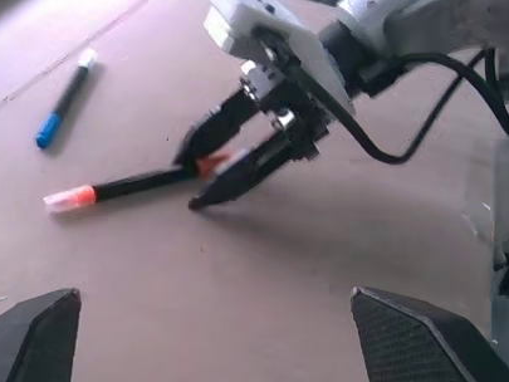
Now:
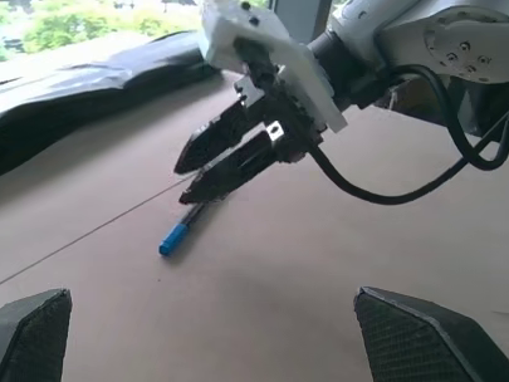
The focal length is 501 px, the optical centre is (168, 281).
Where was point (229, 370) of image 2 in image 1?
[121, 239]
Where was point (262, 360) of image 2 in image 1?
[149, 226]
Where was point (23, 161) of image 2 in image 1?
out of view
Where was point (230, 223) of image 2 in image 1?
[100, 109]
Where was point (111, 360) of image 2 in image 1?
[8, 249]
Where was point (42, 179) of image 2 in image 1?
out of view
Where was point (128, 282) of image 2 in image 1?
[9, 177]
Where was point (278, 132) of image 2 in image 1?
moved
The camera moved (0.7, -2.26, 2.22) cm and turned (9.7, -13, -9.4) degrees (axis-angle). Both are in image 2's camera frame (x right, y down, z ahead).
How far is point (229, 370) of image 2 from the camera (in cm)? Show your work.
Match in image 1: (121, 239)
Lens distortion: small
With the camera's turn undone = (121, 239) rotated by (-9.7, 13, 9.4) degrees = (235, 326)
Parallax in y = 326 - 370 = -44 px
Pixels from centre = 326 - 281 = 45 px
Depth = (focal length * move down - pixels from centre * move ahead) / parallax = (501 * (-2.26) - 45 * 2.22) / (-44) = (-1132.26 - 99.9) / (-44) = -1232.16 / (-44) = 28.0 cm
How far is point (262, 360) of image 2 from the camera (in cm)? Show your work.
Match in image 1: (149, 226)
Lens distortion: small
With the camera's turn undone = (149, 226) rotated by (-9.7, 13, 9.4) degrees = (266, 318)
Parallax in y = 318 - 360 = -42 px
Pixels from centre = 318 - 281 = 37 px
Depth = (focal length * move down - pixels from centre * move ahead) / parallax = (501 * (-2.26) - 37 * 2.22) / (-42) = (-1132.26 - 82.14) / (-42) = -1214.4 / (-42) = 28.9 cm
